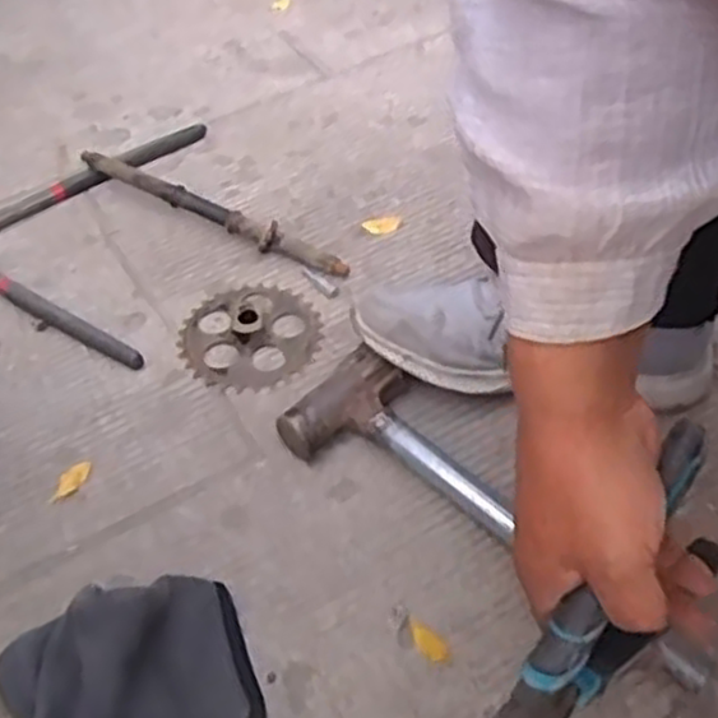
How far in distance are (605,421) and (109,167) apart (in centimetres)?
59.7

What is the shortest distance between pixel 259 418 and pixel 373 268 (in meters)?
0.17

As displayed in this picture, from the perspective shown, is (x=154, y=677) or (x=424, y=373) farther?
(x=424, y=373)

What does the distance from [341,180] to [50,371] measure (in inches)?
12.54

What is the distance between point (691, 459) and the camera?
414 millimetres

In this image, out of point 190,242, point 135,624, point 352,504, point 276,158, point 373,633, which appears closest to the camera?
point 135,624

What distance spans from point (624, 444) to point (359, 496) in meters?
0.26

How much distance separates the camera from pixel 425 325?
61.9 cm

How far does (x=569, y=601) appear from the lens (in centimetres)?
40.2

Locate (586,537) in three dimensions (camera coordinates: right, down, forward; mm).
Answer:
(89, 70, 367)

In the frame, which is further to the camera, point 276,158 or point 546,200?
point 276,158

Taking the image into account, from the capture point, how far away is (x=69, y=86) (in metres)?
0.94

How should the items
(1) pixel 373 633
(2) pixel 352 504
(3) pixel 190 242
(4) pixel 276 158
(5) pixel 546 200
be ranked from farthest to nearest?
1. (4) pixel 276 158
2. (3) pixel 190 242
3. (2) pixel 352 504
4. (1) pixel 373 633
5. (5) pixel 546 200

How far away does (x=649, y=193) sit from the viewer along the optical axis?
1.109ft

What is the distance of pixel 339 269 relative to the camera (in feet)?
2.43

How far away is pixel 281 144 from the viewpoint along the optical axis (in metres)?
0.87

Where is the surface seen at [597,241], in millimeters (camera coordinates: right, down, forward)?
(89, -44, 346)

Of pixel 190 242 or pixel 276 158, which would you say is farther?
pixel 276 158

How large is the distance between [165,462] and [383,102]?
18.44 inches

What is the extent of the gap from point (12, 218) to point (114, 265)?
0.415 feet

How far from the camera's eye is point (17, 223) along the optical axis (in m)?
0.79

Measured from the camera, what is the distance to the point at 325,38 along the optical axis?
101.1cm

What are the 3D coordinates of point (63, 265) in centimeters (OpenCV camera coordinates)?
(-25.5, -8.0, 75.9)
